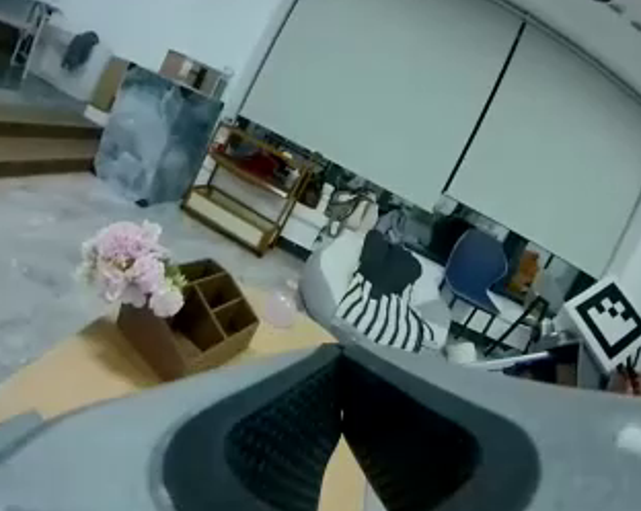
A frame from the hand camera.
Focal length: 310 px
Question: What's farther from the viewpoint: the spot at pixel [89, 319] or the spot at pixel [434, 113]?
Answer: spot at pixel [434, 113]

Question: What's the depth of the spot at pixel [107, 25] in this frame? I need it in m. Leave out the unit.
Answer: 2.01

Question: Which has more distance from the camera: the spot at pixel [56, 101] or the spot at pixel [136, 390]?
Answer: spot at pixel [56, 101]

Question: Could you estimate how far the spot at pixel [514, 259] is from the camera? I need it in m. Leave out the unit.
Answer: 2.37

Question: How far off is the spot at pixel [229, 3] from whoever took this picture? I need it in m. Leave out the unit.
Answer: 1.86

